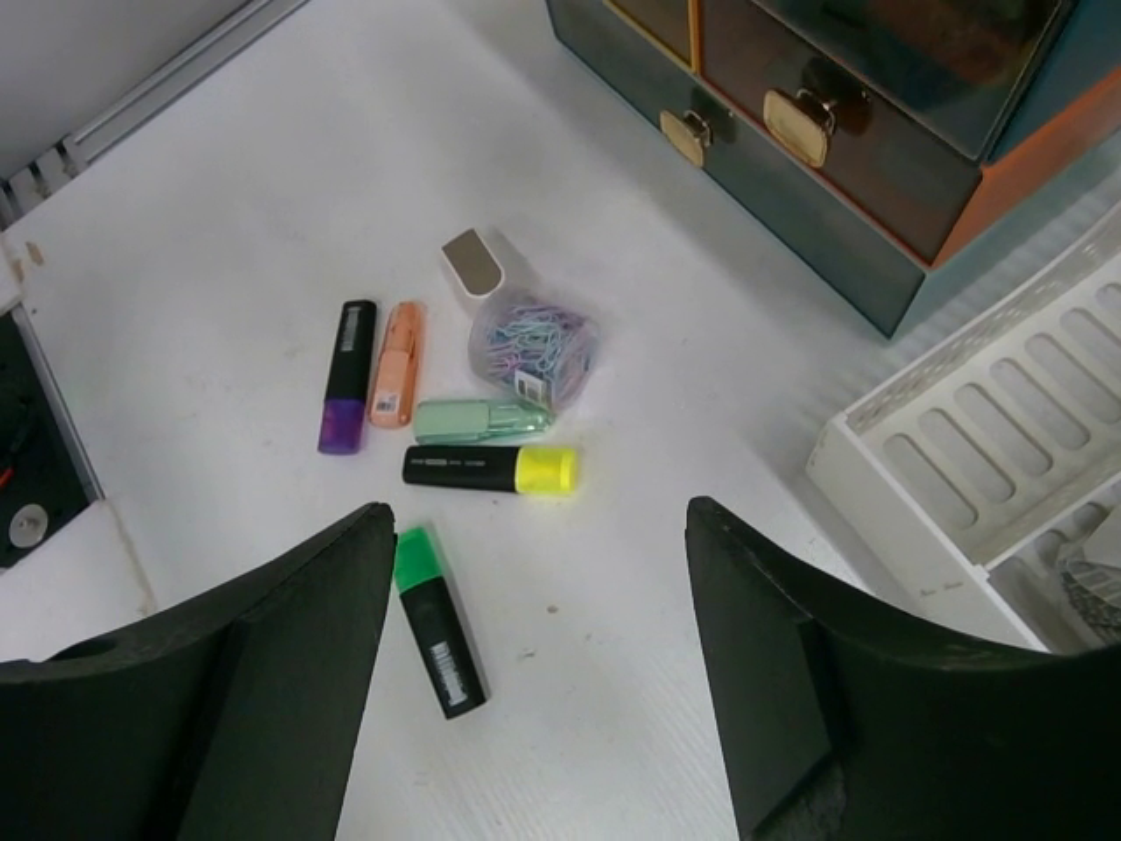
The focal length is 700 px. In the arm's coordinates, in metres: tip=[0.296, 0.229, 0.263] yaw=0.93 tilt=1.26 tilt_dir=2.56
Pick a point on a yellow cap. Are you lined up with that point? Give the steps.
Yellow cap: pixel (547, 468)
Spot straight below the gripper: (642, 624)
Offset right in the picture ~ -0.047 m
Offset up in the picture ~ 0.085 m
Picture right, in the arm's axes = (cos(yaw), sin(yaw)) = (cos(0.93), sin(0.93)) = (0.598, 0.802)
Picture up, in the arm's axes = (-sin(yaw), cos(yaw)) = (-0.802, 0.598)
Move = offset right * picture right + offset up * picture up = -0.047 * (0.598, 0.802) + 0.085 * (-0.802, 0.598) = (-0.096, 0.013) m
Target = tip + move = (0.296, 0.229) + (-0.096, 0.013) = (0.200, 0.242) m
Distance to move = sqrt((-0.096)**2 + 0.013**2) = 0.097 m
Lined up (within 0.02 m)? 0.097 >= 0.02, so no
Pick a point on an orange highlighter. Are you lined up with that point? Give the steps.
Orange highlighter: pixel (398, 363)
Spot straight below the gripper: (642, 624)
Offset right in the picture ~ -0.142 m
Offset up in the picture ~ 0.161 m
Picture right, in the arm's axes = (cos(yaw), sin(yaw)) = (cos(0.93), sin(0.93)) = (0.598, 0.802)
Picture up, in the arm's axes = (-sin(yaw), cos(yaw)) = (-0.802, 0.598)
Move = offset right * picture right + offset up * picture up = -0.142 * (0.598, 0.802) + 0.161 * (-0.802, 0.598) = (-0.214, -0.018) m
Target = tip + move = (0.296, 0.229) + (-0.214, -0.018) = (0.082, 0.211) m
Distance to move = sqrt((-0.214)**2 + (-0.018)**2) = 0.215 m
Lined up (within 0.02 m)? 0.215 >= 0.02, so no
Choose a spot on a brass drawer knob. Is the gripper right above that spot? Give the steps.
Brass drawer knob: pixel (690, 132)
Spot straight below the gripper: (642, 624)
Offset right in the picture ~ 0.049 m
Offset up in the picture ~ 0.262 m
Picture right, in the arm's axes = (cos(yaw), sin(yaw)) = (cos(0.93), sin(0.93)) = (0.598, 0.802)
Picture up, in the arm's axes = (-sin(yaw), cos(yaw)) = (-0.802, 0.598)
Move = offset right * picture right + offset up * picture up = 0.049 * (0.598, 0.802) + 0.262 * (-0.802, 0.598) = (-0.181, 0.196) m
Target = tip + move = (0.296, 0.229) + (-0.181, 0.196) = (0.115, 0.425) m
Distance to move = sqrt((-0.181)**2 + 0.196**2) = 0.267 m
Lined up (within 0.02 m)? 0.267 >= 0.02, so no
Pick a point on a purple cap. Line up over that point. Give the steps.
Purple cap: pixel (344, 416)
Spot straight below the gripper: (642, 624)
Offset right in the picture ~ -0.176 m
Offset up in the picture ~ 0.129 m
Picture right, in the arm's axes = (cos(yaw), sin(yaw)) = (cos(0.93), sin(0.93)) = (0.598, 0.802)
Picture up, in the arm's axes = (-sin(yaw), cos(yaw)) = (-0.802, 0.598)
Move = offset right * picture right + offset up * picture up = -0.176 * (0.598, 0.802) + 0.129 * (-0.802, 0.598) = (-0.209, -0.064) m
Target = tip + move = (0.296, 0.229) + (-0.209, -0.064) = (0.087, 0.165) m
Distance to move = sqrt((-0.209)**2 + (-0.064)**2) = 0.219 m
Lined up to begin with (within 0.02 m)? 0.219 >= 0.02, so no
